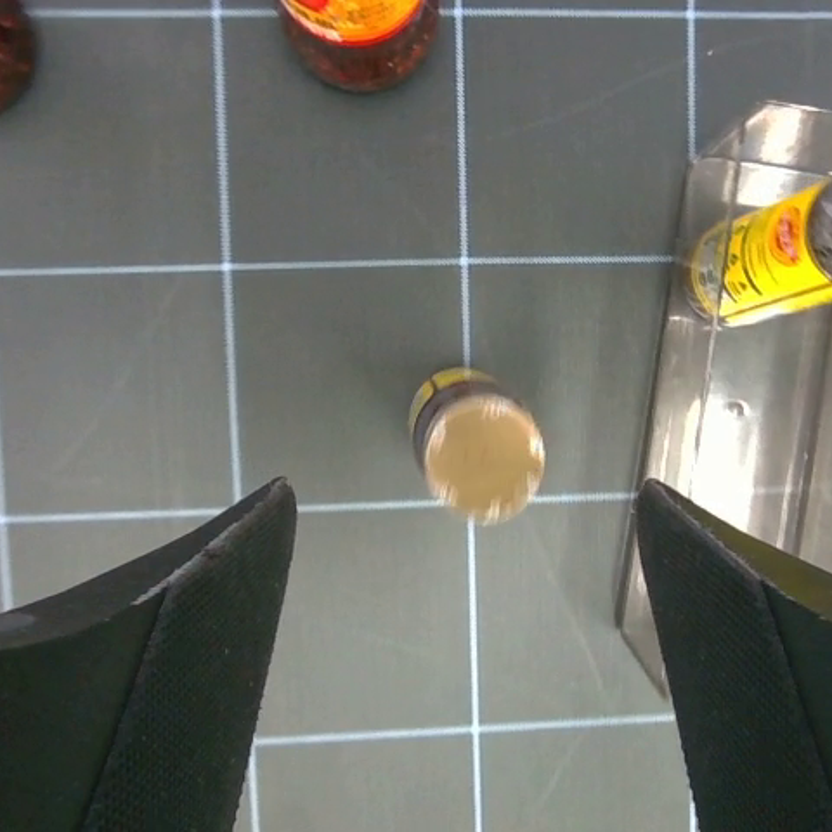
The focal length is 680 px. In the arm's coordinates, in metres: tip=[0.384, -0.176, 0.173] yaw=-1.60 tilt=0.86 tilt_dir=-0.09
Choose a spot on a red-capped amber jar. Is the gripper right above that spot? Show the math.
Red-capped amber jar: at (361, 44)
Where the gripper would land: (463, 499)
Error right in the picture ~ -0.033 m
Error up in the picture ~ 0.156 m
Picture right, in the arm's axes = (cos(yaw), sin(yaw)) = (cos(-1.60), sin(-1.60)) = (-0.029, -1.000)
Picture up, in the arm's axes = (-sin(yaw), cos(yaw)) = (1.000, -0.029)
Move = error right * picture right + error up * picture up = -0.033 * (-0.029, -1.000) + 0.156 * (1.000, -0.029) = (0.157, 0.028) m
Goal = tip + move = (0.384, -0.176) + (0.157, 0.028) = (0.541, -0.148) m
Distance to move = sqrt(0.157**2 + 0.028**2) = 0.159 m
Lined up (within 0.02 m)? 0.159 >= 0.02, so no
